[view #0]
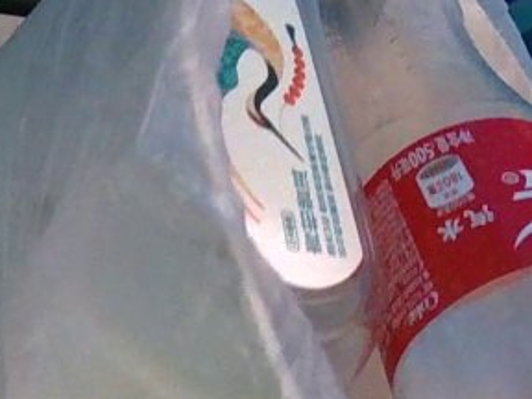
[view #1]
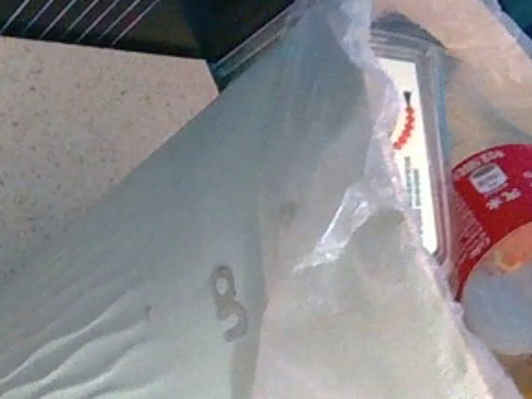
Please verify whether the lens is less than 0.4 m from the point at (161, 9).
no
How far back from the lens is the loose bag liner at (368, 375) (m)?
0.179 m
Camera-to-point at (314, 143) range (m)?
0.189 m
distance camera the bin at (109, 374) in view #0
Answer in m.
0.090 m
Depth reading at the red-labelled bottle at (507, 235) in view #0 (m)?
0.142 m
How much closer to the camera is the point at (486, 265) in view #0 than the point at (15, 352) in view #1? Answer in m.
0.156 m
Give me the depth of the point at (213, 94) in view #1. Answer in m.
0.695 m
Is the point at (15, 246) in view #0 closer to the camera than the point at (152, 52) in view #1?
yes
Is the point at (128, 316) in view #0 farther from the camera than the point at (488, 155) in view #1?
no
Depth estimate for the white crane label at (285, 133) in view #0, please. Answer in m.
0.147 m
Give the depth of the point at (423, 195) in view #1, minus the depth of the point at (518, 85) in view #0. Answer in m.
-0.051 m
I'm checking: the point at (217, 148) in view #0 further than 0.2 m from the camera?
no
